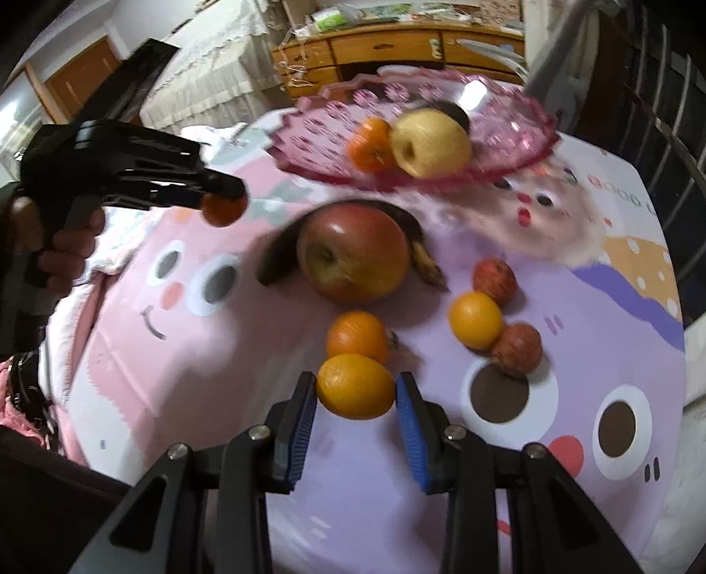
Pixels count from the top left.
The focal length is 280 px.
Work out how far the apple at x=353, y=254 is from the yellow-orange citrus at x=355, y=392.
Options: 5.9 inches | 3.1 inches
3.1 inches
Is the spot at x=218, y=100 less than 100 inches away from where the picture was taken?
Options: No | Yes
Yes
How much distance separates the camera from the yellow-orange citrus at x=355, y=392?
Options: 4.1 inches | 2.0 inches | 0.9 inches
4.1 inches
